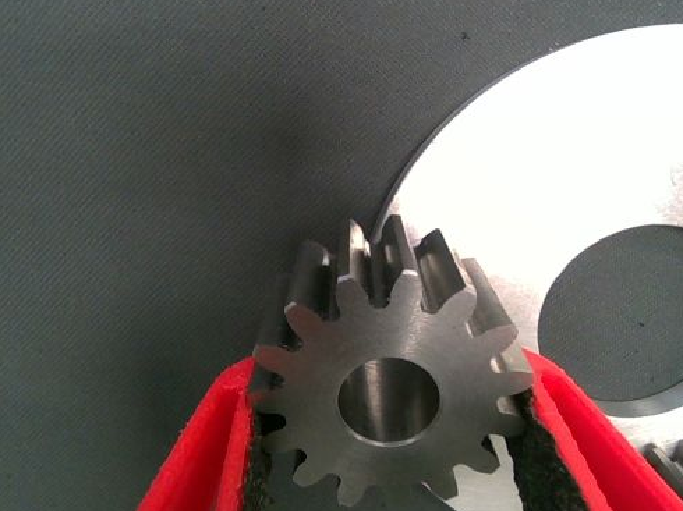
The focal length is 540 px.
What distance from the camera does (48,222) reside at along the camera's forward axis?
0.133 metres

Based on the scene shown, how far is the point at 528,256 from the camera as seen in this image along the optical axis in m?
0.126

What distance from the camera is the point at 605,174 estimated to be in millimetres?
119

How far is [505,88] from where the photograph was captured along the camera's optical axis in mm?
115

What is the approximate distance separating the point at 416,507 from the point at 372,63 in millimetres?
122

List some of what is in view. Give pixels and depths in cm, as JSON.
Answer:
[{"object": "silvery planetary gear", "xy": [388, 397], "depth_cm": 8.9}, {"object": "white disc", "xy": [581, 159], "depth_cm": 11.9}]

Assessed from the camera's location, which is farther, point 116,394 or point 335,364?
point 116,394

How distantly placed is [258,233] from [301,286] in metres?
0.053

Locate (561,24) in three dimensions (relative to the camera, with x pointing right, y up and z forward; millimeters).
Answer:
(48, 51, 116)

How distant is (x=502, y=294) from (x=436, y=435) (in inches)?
2.21

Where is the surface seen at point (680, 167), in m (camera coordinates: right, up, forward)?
(0.075, 0.019, 0.118)

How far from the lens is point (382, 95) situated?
0.399 ft

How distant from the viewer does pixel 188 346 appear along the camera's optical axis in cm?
14.2

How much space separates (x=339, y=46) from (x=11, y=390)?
12.7 cm

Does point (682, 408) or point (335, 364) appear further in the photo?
point (682, 408)

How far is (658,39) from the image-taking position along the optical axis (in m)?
0.111

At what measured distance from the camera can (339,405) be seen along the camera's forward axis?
82 mm

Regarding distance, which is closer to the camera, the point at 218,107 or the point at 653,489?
the point at 653,489
